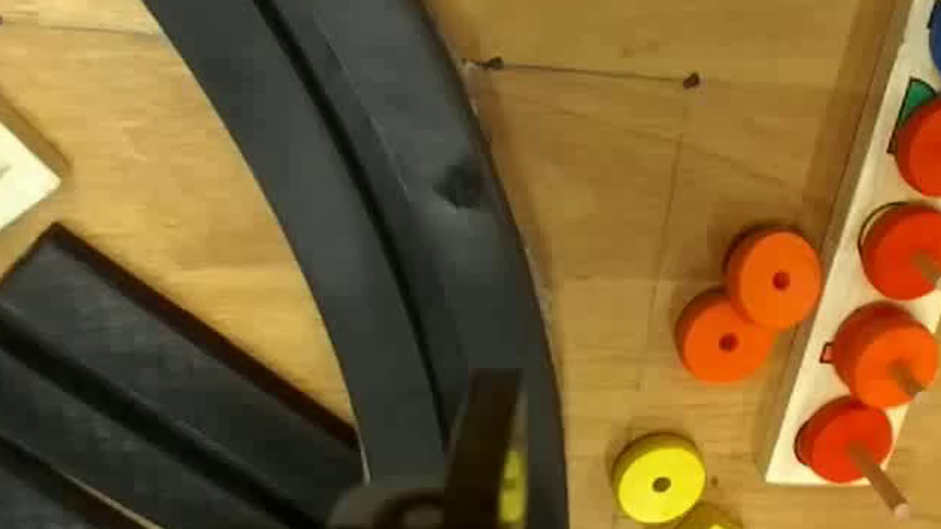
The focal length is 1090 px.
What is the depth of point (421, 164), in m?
0.315
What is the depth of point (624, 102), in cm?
37.0
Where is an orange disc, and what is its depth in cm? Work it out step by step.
Pixel: (773, 273)
Edges: (773, 228), (773, 328)
Apparent span = 328 - 228 = 100 px
Physical span ≈ 3.7 cm
Distance = focal length * physical span / apparent span = 1090 * 3.7 / 100 = 40.3 cm
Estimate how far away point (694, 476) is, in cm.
43.2
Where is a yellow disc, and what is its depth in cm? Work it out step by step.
Pixel: (661, 467)
Edges: (615, 477), (704, 477)
Apparent span = 704 - 615 = 89 px
Physical span ≈ 3.6 cm
Distance = focal length * physical span / apparent span = 1090 * 3.6 / 89 = 44.1 cm
